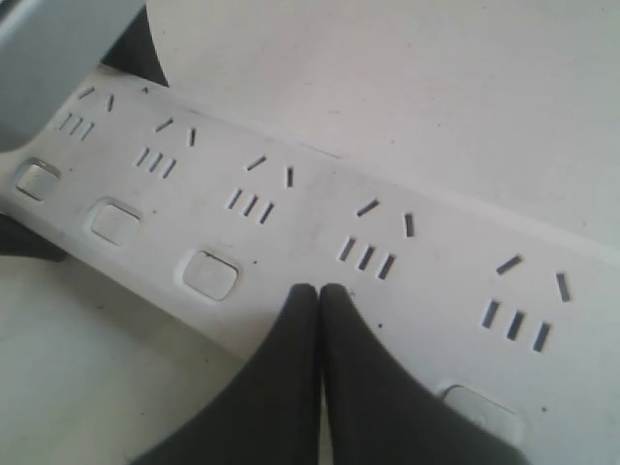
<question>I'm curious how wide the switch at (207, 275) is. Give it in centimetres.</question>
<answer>1.4</answer>
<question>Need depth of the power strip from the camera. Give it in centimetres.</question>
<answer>13.8</answer>
